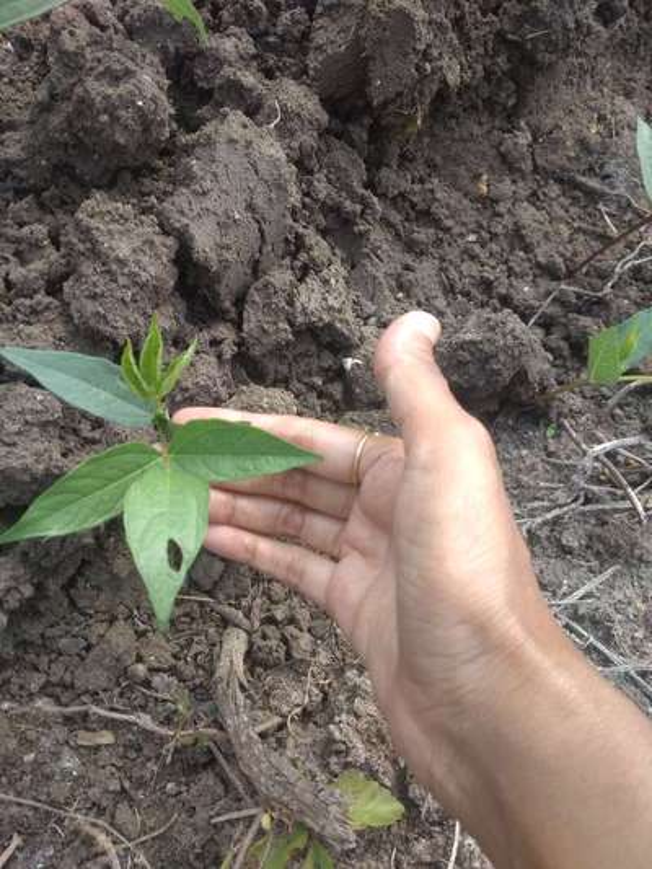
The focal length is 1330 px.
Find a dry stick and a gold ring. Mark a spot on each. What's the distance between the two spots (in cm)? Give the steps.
Dry stick: pixel (274, 763), depth: about 53.3 cm
Gold ring: pixel (359, 457), depth: about 58.0 cm
Difference across the image: about 12.7 cm
Depth difference = 58.0 - 53.3 = 4.7 cm
Total distance = sqrt(difference across the image^2 + depth difference^2) = sqrt(12.7^2 + 4.7^2) = 13.5 cm
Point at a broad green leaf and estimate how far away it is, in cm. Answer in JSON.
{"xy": [165, 530], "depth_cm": 46.0}
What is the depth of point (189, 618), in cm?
58.3
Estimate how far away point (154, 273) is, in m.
0.582
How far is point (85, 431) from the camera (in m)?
0.566
